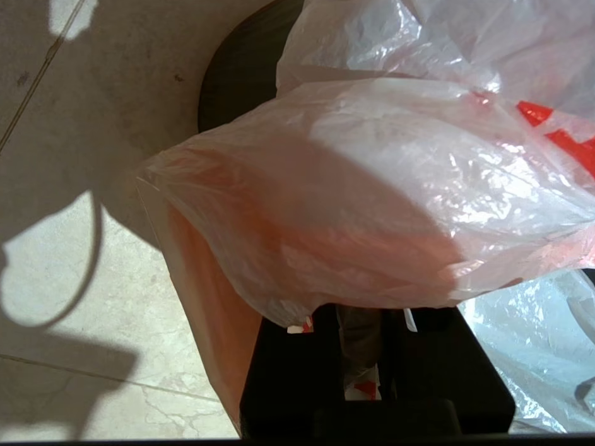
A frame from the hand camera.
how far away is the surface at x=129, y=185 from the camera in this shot 0.318m
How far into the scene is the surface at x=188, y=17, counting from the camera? 0.300m
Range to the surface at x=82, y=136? 0.295m
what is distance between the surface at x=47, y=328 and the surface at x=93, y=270 0.057m
